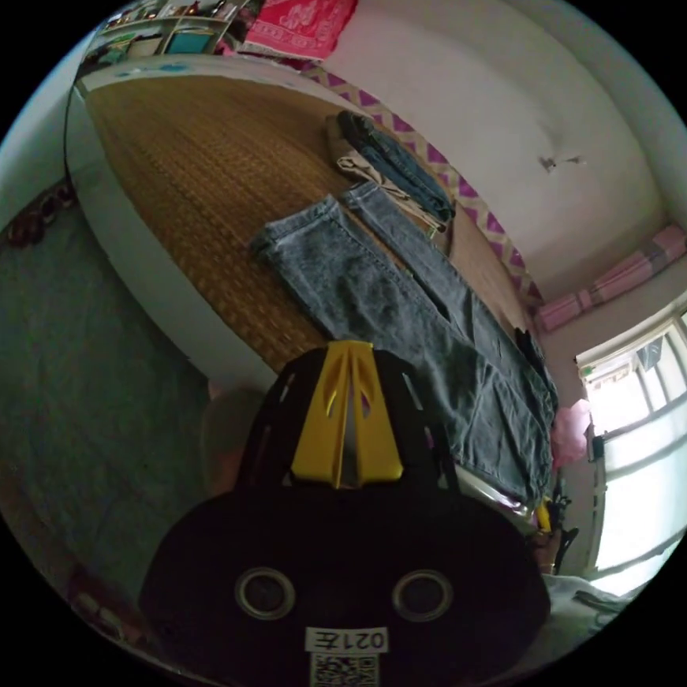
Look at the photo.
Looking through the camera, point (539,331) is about 192.5 cm away.
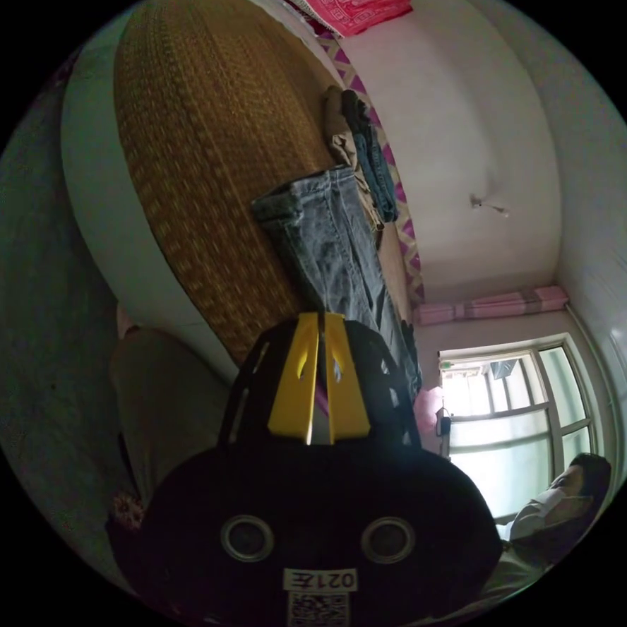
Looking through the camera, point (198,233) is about 16.3 cm away.
